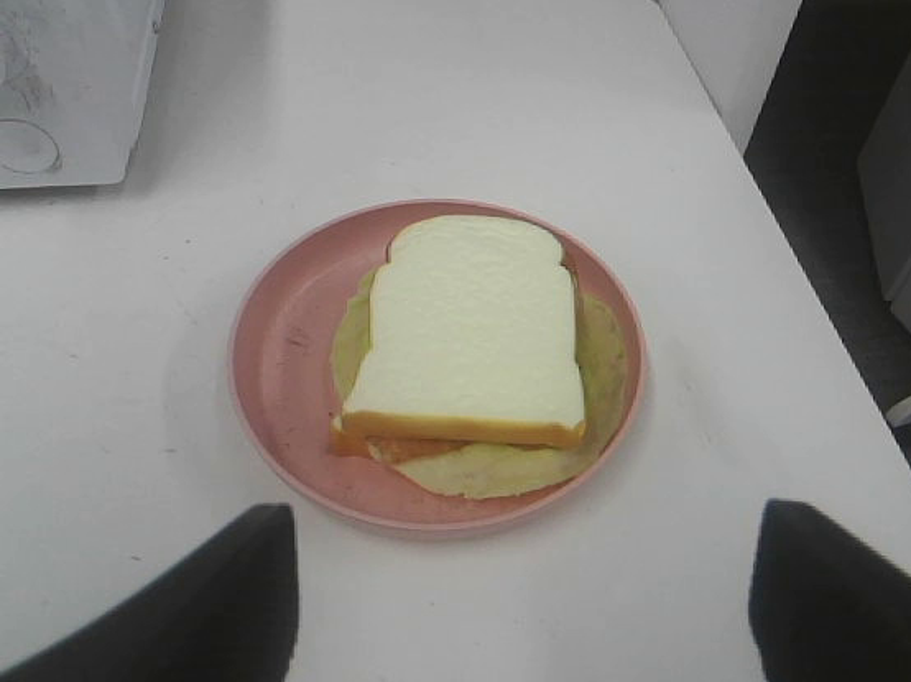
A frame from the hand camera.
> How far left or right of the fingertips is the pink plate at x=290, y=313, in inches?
Left by 4.7 inches
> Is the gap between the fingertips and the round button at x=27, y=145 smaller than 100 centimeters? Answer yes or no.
Yes
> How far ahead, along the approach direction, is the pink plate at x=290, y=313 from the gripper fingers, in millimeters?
316 millimeters
